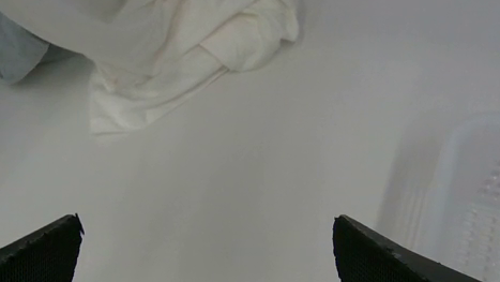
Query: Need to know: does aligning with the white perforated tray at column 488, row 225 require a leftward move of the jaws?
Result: no
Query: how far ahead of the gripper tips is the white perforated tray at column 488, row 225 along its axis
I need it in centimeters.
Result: I'd say 12.6 cm.
